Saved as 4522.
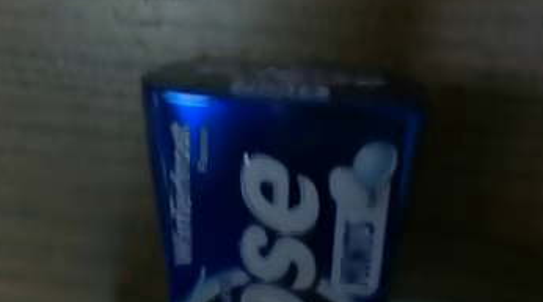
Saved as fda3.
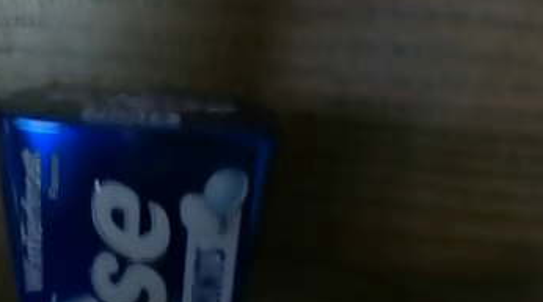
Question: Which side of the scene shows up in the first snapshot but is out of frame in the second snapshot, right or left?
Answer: left

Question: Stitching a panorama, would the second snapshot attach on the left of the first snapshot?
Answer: no

